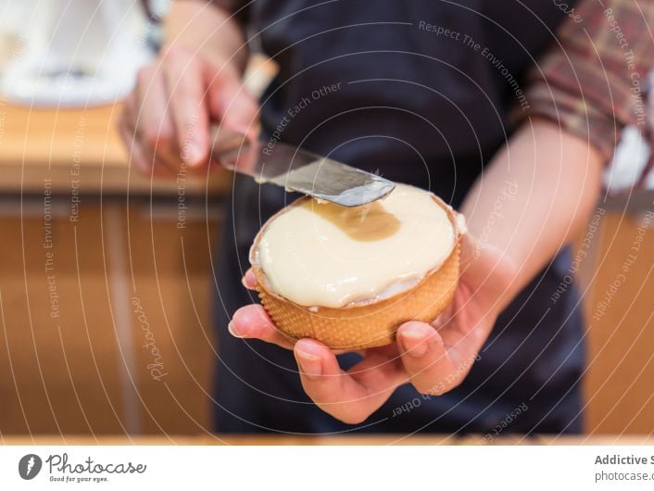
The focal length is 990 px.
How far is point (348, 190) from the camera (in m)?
0.422
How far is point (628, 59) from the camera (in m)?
0.535
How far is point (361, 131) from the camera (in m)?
0.562
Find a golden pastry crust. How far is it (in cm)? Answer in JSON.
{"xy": [363, 316], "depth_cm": 42.1}
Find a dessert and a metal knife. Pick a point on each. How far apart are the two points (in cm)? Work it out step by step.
Dessert: at (357, 266), depth ≈ 41.9 cm
Metal knife: at (296, 169), depth ≈ 44.6 cm
Offset across the image ≈ 5.1 cm
Depth offset = 44.6 - 41.9 = 2.7 cm
Straight-line distance = √(offset across the image² + depth offset²) = √(5.1² + 2.7²) = 5.8 cm
